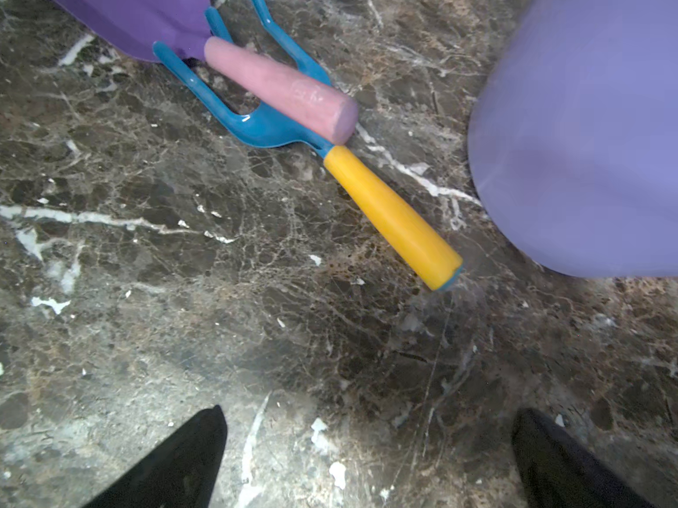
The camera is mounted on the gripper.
<question>How much lateral travel brings the tool tip in line with the yellow handle at (423, 249)?
Options: right 3.2 cm | left 3.2 cm</question>
<answer>right 3.2 cm</answer>
<question>In image space from the wrist cam, does the gripper go up or down toward the purple scoop at (136, 13)?
Options: down | up</question>
<answer>up</answer>
<question>Quick check: fingertips to the pink handle at (309, 101), along the approach axis, how far?
Options: 11.4 cm | 23.8 cm | 49.5 cm</question>
<answer>11.4 cm</answer>
